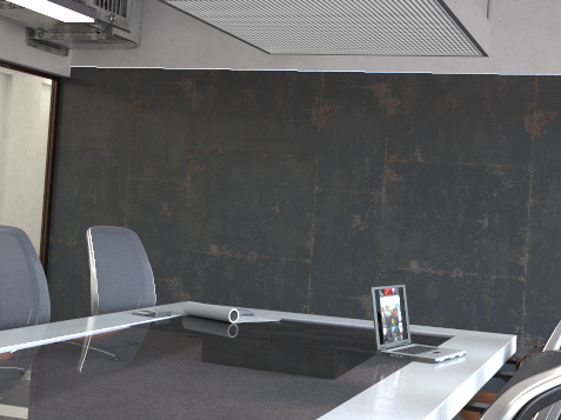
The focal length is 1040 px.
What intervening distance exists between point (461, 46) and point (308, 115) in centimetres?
323

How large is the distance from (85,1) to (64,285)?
326cm

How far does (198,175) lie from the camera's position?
369 inches

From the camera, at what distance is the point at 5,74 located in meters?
9.01

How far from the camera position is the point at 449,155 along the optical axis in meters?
8.66

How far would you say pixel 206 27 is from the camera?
9379 mm

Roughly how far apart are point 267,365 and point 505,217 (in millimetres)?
5004

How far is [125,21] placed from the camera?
7.98 m

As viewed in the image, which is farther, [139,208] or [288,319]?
[139,208]

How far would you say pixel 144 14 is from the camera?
31.4 ft

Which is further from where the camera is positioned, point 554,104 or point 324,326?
point 554,104

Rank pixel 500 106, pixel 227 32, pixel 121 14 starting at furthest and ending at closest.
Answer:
pixel 500 106
pixel 121 14
pixel 227 32

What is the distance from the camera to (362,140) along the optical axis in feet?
29.2

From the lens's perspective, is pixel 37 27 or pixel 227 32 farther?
pixel 37 27

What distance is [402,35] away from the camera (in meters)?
5.69

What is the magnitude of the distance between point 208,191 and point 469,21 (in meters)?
4.39

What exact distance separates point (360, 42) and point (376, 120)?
2.89 metres

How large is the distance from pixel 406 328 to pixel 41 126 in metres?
5.86

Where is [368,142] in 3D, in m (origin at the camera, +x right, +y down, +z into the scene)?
(0.75, -0.57, 8.89)

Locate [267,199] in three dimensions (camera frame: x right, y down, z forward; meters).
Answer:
(-0.11, -0.09, 9.16)

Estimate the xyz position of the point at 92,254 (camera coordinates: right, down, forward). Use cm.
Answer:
(-103, 24, 572)

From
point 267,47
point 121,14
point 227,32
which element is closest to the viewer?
point 227,32

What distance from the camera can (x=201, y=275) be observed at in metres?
9.35
